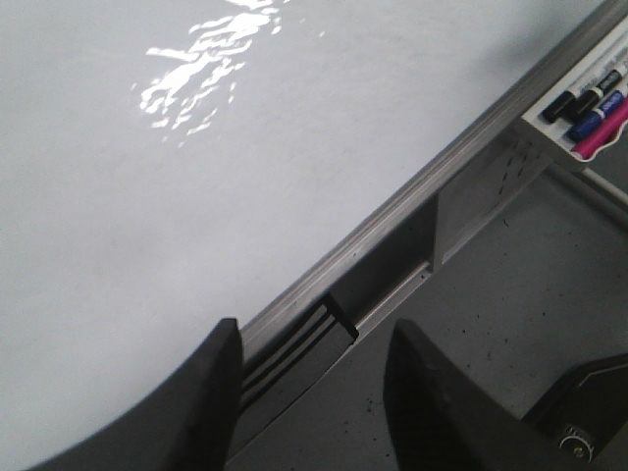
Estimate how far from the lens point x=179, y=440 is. 0.065 meters
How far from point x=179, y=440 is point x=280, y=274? 0.225 meters
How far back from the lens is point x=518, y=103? 0.322 meters
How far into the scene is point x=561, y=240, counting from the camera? 1.102 meters
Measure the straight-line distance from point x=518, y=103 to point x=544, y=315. 0.859 meters
